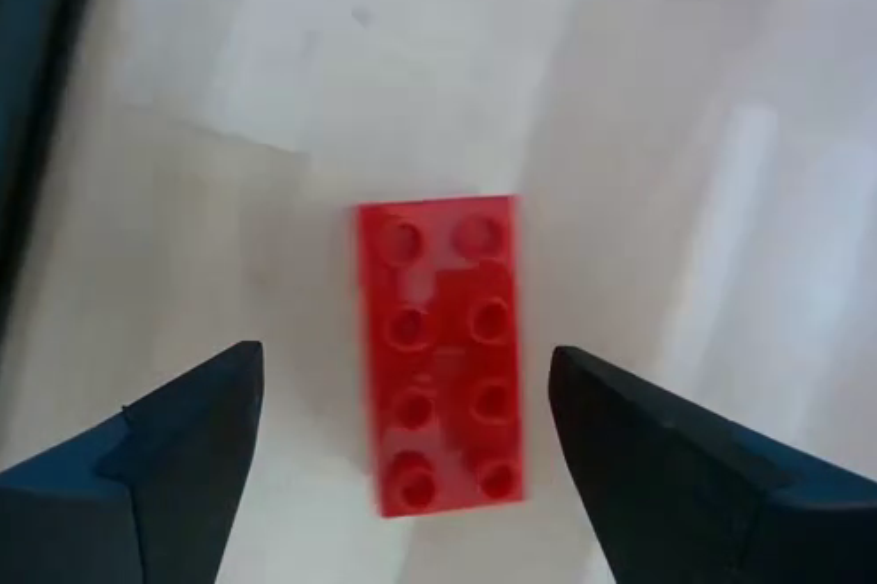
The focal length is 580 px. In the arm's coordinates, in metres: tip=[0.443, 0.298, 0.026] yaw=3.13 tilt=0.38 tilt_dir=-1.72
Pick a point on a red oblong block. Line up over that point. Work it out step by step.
Red oblong block: pixel (441, 354)
Going straight down, the gripper lands at: (406, 367)
Offset right in the image ~ 0.007 m
Offset up in the image ~ 0.002 m
Image right, in the arm's axes = (cos(yaw), sin(yaw)) = (cos(3.13), sin(3.13)) = (-1.000, 0.012)
Image up, in the arm's axes = (-sin(yaw), cos(yaw)) = (-0.012, -1.000)
Move = offset right * image right + offset up * image up = 0.007 * (-1.000, 0.012) + 0.002 * (-0.012, -1.000) = (-0.007, -0.002) m
Goal = tip + move = (0.443, 0.298) + (-0.007, -0.002) = (0.436, 0.296) m
Length of the move = sqrt((-0.007)**2 + (-0.002)**2) = 0.007 m
Lined up already (within 0.02 m)? 0.007 < 0.02, so yes
